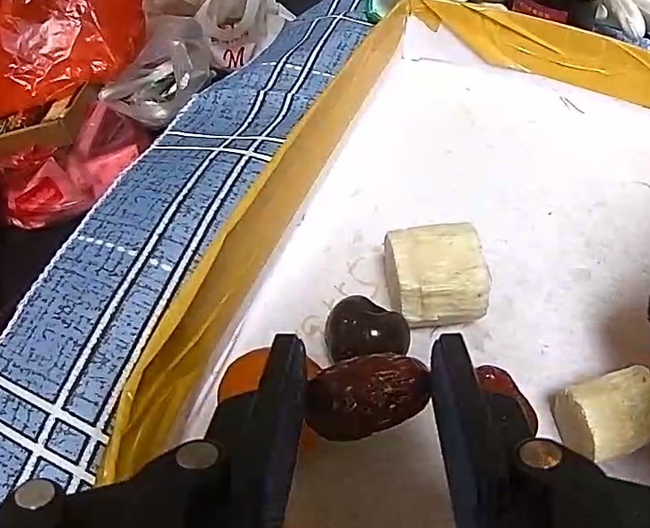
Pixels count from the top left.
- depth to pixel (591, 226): 22.6 centimetres
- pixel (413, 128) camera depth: 27.0 centimetres
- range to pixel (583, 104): 28.2 centimetres
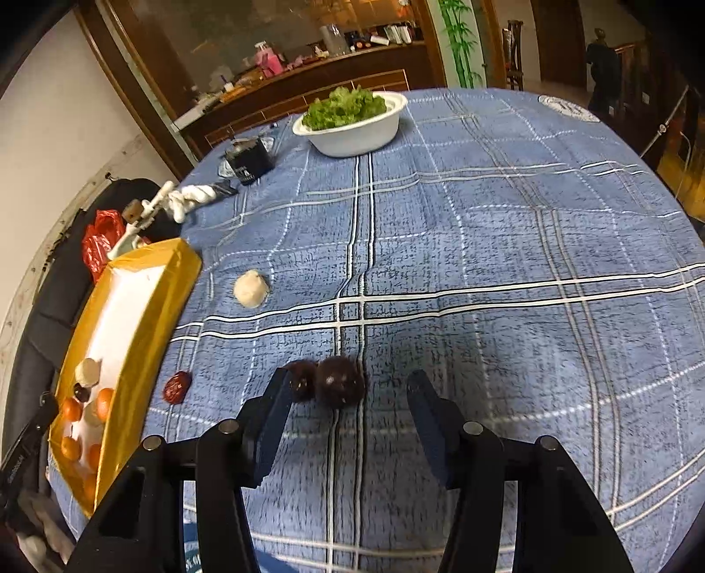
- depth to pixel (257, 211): 28.6 centimetres
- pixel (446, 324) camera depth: 15.6 centimetres
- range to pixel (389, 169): 26.2 centimetres
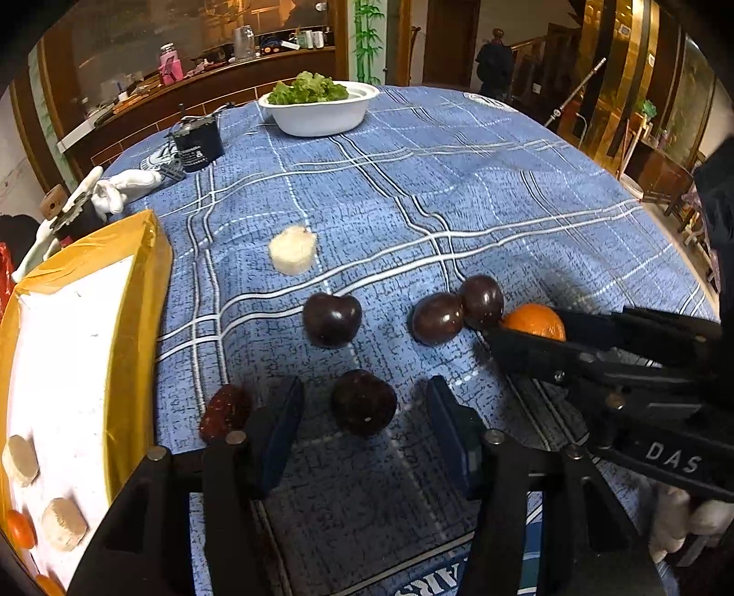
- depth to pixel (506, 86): 204.6 centimetres
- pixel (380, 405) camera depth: 10.5 centimetres
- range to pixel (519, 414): 11.8 centimetres
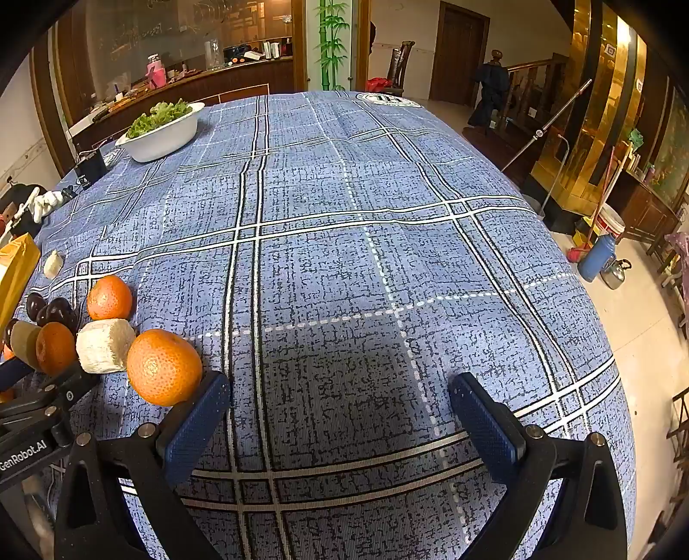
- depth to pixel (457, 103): 322.4 centimetres
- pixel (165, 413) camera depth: 9.6 centimetres
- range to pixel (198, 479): 8.1 centimetres
